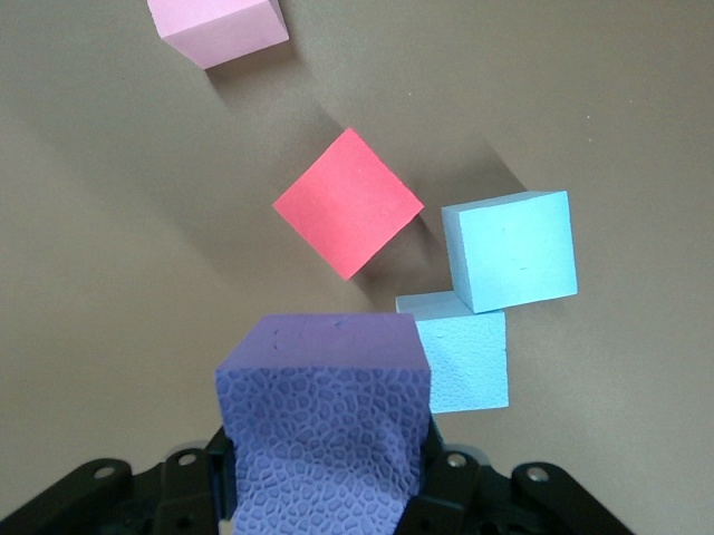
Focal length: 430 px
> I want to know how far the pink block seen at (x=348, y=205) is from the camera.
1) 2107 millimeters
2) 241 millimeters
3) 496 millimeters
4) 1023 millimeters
2
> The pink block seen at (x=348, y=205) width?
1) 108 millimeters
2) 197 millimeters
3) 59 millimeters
3
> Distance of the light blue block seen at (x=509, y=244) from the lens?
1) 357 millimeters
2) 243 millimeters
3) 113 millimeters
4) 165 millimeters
2
